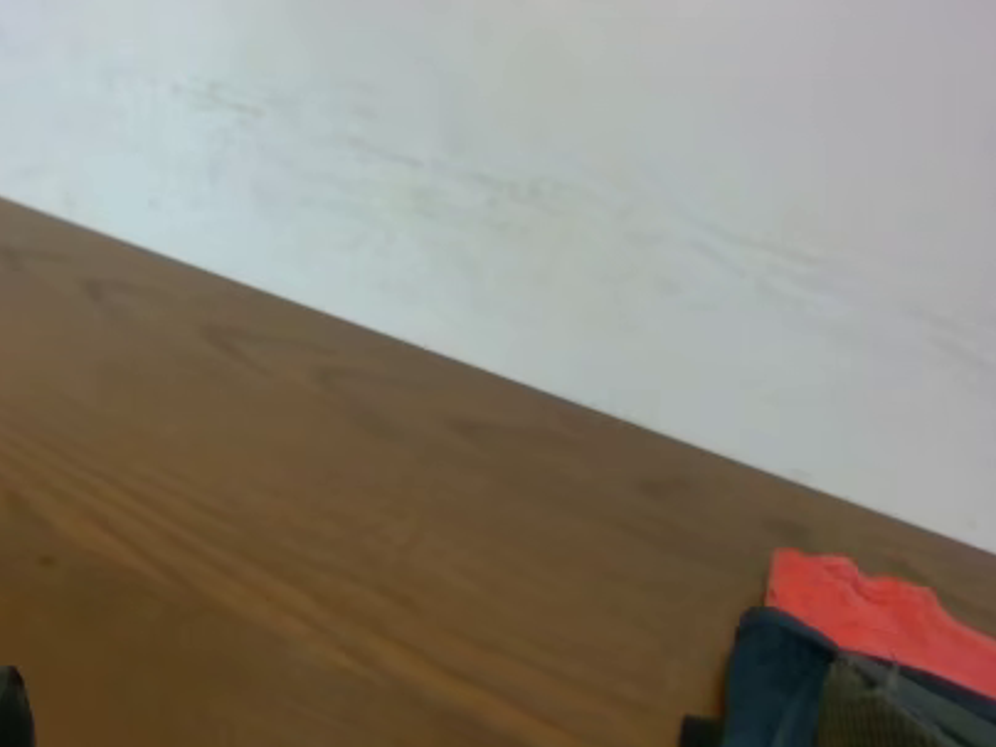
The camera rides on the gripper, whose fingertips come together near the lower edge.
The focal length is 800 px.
Which way, and how far, should the hand shift sideways to be centered on the shorts at pixel x=775, y=733? A rough figure will do. Don't use digits.
Answer: right fifteen centimetres
Measure the gap from the fingertips to the T-shirt at pixel x=940, y=649. A rough figure will do. Don't use digits.
Answer: forty-five centimetres
Would the shorts at pixel x=775, y=733 remain out ahead of the end effector after it moves 30 centimetres forward?
Answer: no
